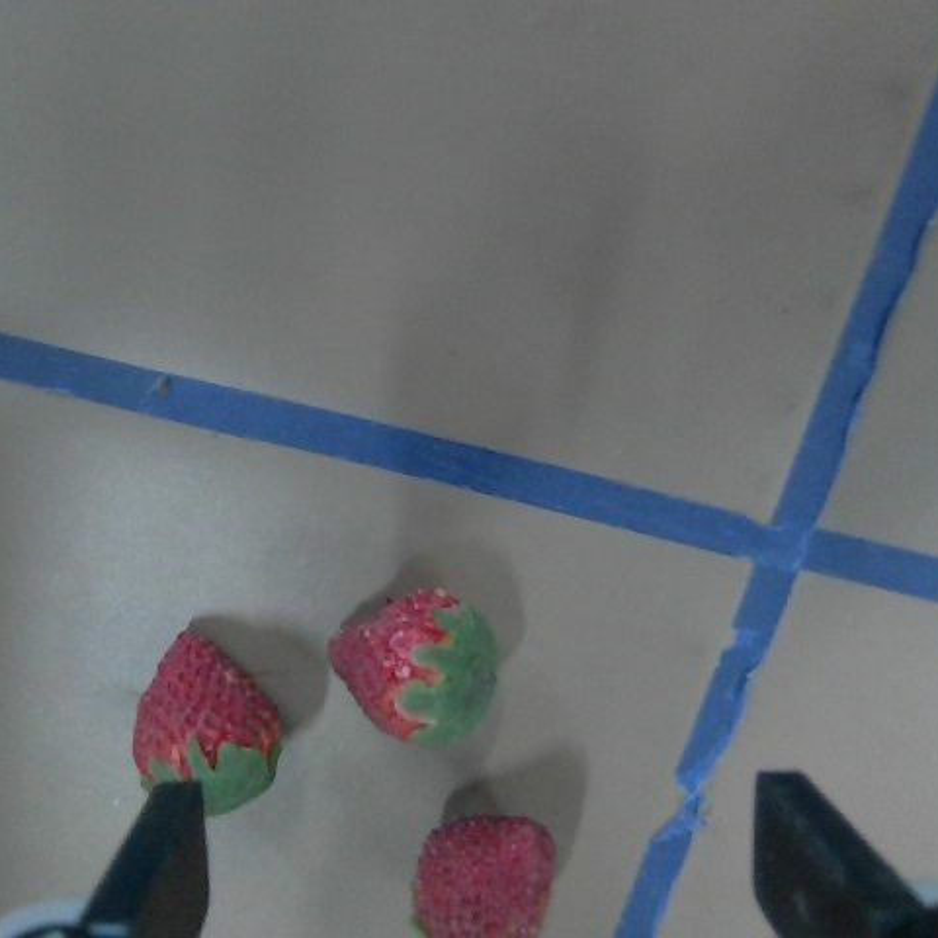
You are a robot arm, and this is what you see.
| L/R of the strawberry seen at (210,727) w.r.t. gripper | Left. |
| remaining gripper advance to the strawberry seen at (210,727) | 2.3 cm. |
